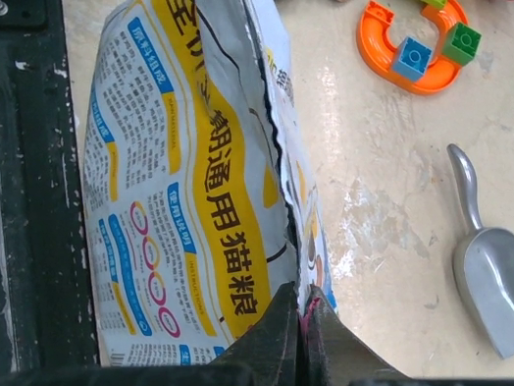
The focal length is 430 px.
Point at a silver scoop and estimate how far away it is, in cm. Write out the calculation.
Position in the image: (488, 259)
Endpoints: (464, 153), (510, 355)
Apparent size = sqrt((510 - 464)^2 + (355 - 153)^2) = 207 px
True size: about 22.2 cm
Distance from the camera = focal length * true size / apparent size = 430 * 22.2 / 207 = 46.1 cm
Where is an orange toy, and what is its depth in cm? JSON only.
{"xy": [378, 49], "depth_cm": 45.8}
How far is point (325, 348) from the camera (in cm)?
9.0
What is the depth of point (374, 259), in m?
0.449
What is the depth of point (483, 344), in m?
0.477
